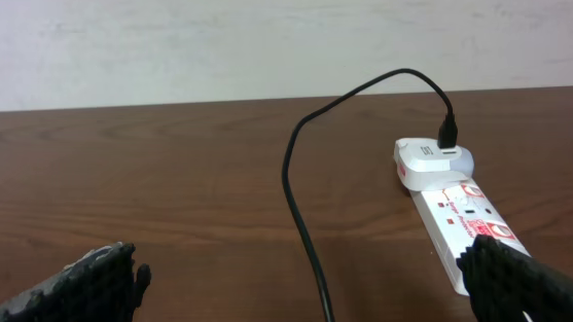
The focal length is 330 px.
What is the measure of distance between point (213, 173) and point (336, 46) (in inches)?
12.36

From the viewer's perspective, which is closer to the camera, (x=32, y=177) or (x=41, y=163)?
(x=32, y=177)

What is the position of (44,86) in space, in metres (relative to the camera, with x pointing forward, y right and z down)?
(0.621, -0.453, -0.139)

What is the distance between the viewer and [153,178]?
0.43m

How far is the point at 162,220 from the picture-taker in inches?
14.27

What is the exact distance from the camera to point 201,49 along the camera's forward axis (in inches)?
22.89

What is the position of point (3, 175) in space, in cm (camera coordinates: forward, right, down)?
(46.2, -39.1, 2.0)

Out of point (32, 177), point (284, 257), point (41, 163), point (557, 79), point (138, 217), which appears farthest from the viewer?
point (557, 79)

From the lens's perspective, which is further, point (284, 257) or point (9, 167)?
point (9, 167)

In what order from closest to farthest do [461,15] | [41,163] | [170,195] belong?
[170,195], [41,163], [461,15]

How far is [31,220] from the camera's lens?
0.38 m

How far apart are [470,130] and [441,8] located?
0.21m

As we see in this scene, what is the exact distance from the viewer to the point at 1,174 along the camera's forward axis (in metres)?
0.46

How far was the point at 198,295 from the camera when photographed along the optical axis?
0.922 ft

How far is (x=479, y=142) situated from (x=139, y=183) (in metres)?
0.45

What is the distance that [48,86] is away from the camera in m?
0.62

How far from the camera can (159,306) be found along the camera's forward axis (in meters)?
0.28

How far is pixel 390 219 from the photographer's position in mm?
340

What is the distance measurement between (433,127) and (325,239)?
0.28m

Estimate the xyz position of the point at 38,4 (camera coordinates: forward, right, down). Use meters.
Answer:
(0.543, -0.409, -0.258)

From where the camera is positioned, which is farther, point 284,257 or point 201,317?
point 284,257

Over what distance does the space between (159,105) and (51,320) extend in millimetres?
608

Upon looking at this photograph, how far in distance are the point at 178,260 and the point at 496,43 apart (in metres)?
0.60
